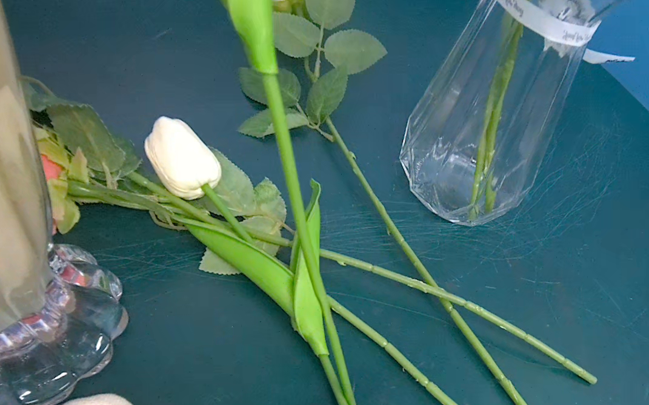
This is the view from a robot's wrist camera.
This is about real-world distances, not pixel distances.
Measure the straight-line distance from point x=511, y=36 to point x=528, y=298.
distance from point x=511, y=36 to point x=528, y=298 is roughly 16.6 centimetres
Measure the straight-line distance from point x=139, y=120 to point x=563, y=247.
distance from point x=139, y=120 to point x=563, y=247 is roughly 33.1 centimetres
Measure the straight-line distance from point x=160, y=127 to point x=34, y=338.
distance from point x=160, y=127 to point x=34, y=338 is roughly 11.9 centimetres
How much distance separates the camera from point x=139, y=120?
Seen from the camera, point x=139, y=120 lies at a depth of 32.6 centimetres.
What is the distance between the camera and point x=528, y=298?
Point x=528, y=298 sits 27.6 centimetres from the camera.
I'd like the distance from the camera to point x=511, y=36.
The camera sees point x=511, y=36 at a depth of 23.7 centimetres.
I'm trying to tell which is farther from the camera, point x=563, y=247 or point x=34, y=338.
Between point x=563, y=247 and point x=34, y=338, the greater distance from the camera belongs to point x=563, y=247.
